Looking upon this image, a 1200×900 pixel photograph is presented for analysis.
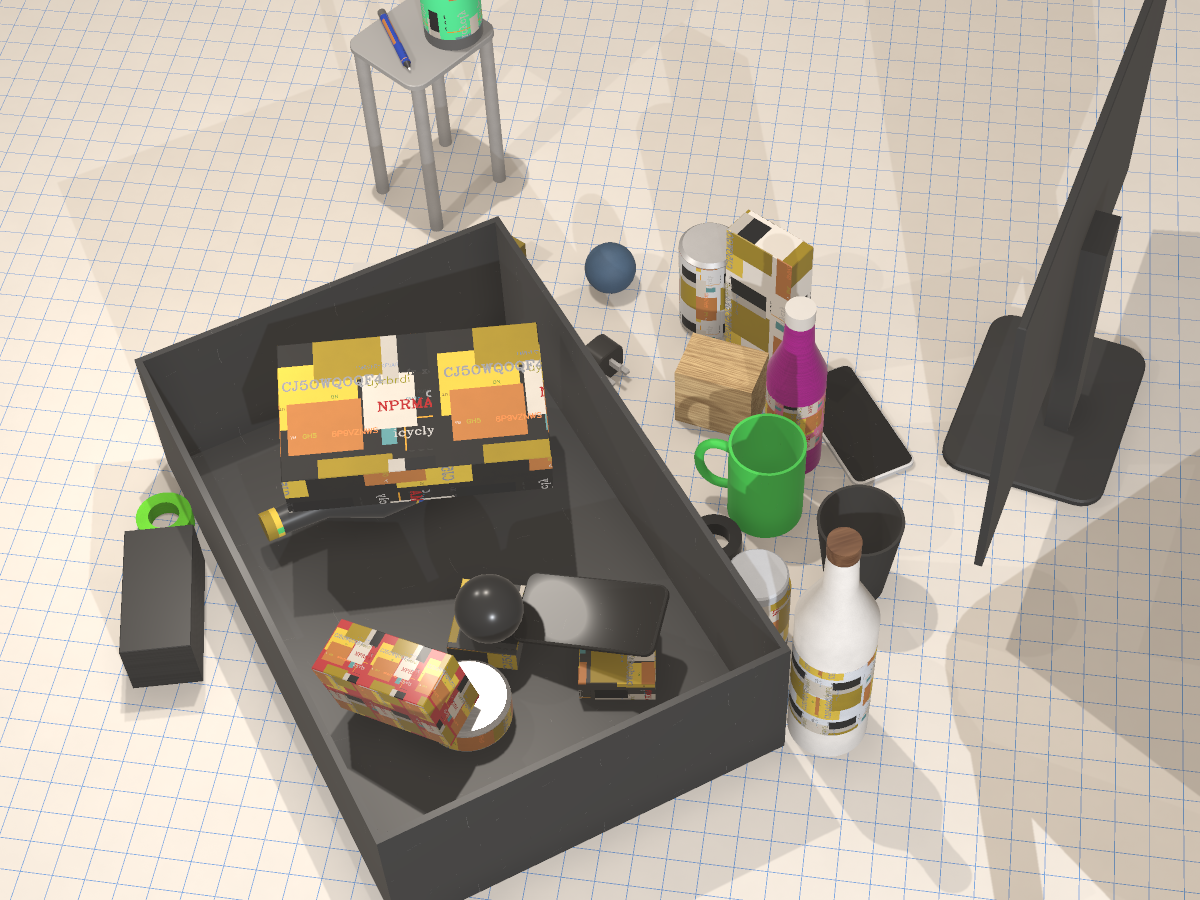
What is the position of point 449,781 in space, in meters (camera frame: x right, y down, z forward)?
(-0.141, 0.311, 2.023)

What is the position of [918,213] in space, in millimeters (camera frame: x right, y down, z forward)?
(362, -268, 2445)

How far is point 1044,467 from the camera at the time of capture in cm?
221.1

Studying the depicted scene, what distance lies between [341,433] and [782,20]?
89.9 cm

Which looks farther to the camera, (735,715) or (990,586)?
(990,586)

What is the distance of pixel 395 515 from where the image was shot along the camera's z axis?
7.255ft

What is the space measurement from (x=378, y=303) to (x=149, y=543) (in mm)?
343

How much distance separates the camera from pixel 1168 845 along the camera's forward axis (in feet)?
6.435

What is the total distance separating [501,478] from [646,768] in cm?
33.1

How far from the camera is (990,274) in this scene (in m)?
2.385

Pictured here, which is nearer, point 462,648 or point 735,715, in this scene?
point 735,715

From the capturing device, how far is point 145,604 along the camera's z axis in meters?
2.080

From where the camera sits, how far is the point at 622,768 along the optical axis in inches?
75.33

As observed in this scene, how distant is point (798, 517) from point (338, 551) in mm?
468

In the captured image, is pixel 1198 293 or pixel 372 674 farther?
pixel 1198 293

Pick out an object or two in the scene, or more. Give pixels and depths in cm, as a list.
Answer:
- box (162, 606): 207.7 cm
- bottle (799, 377): 210.8 cm

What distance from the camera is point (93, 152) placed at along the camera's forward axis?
8.366 ft

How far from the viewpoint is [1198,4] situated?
2.639 m
